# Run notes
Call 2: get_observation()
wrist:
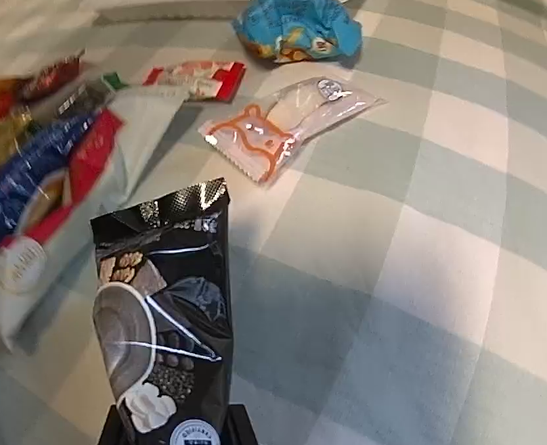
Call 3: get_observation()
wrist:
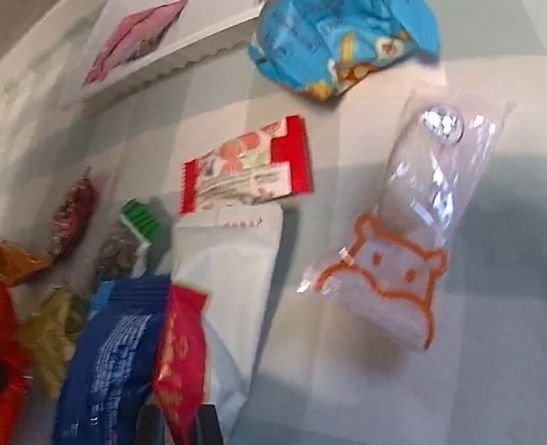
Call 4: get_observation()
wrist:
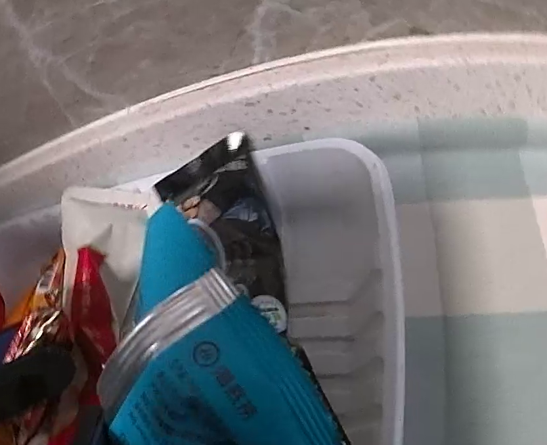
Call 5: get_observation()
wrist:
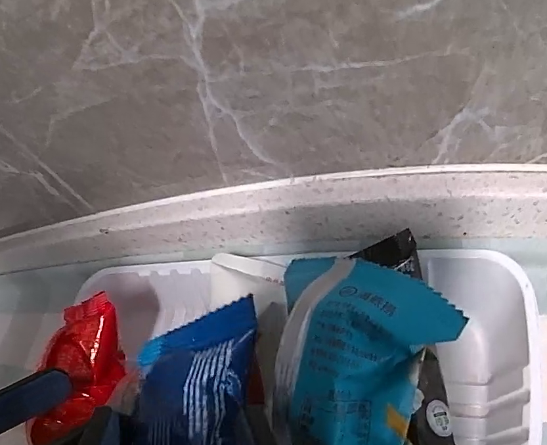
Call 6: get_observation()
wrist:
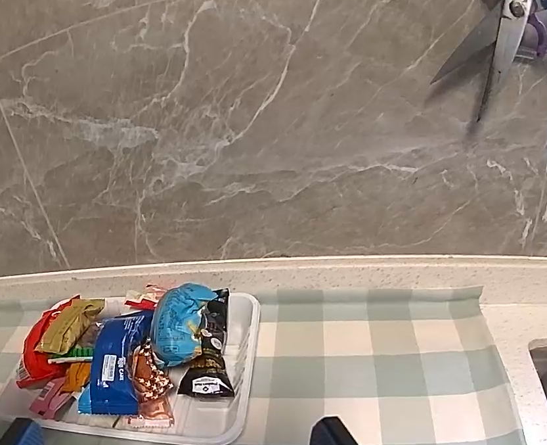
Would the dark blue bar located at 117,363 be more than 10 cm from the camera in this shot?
yes

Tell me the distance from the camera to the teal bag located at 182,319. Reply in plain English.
Roughly 37.7 cm.

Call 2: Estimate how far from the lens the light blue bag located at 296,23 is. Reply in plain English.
The light blue bag located at 296,23 sits about 25.1 cm away.

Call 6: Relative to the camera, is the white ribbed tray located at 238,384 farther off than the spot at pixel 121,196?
no

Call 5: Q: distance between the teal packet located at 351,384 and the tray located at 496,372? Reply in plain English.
About 10.0 cm, straight-line.

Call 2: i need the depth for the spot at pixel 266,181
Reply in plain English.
Maybe 19.9 cm.

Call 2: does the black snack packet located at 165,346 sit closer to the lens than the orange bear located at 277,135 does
yes

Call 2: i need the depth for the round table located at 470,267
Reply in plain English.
The depth is 17.2 cm.

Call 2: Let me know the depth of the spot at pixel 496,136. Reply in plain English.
That's 22.2 cm.

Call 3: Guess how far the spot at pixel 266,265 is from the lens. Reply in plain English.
Somewhere near 15.4 cm.

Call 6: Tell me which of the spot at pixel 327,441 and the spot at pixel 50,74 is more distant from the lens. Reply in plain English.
The farther one is the spot at pixel 50,74.

